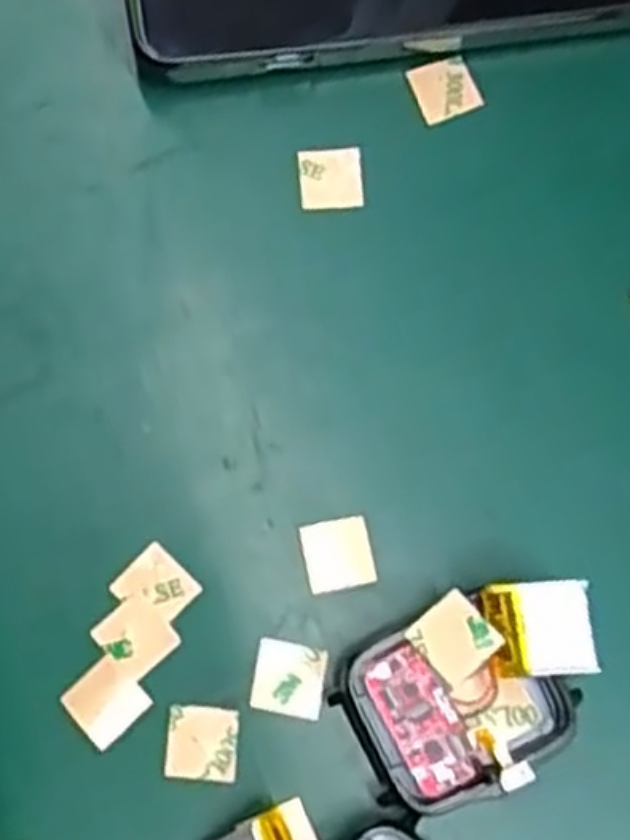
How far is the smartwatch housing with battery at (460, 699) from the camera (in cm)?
23.2
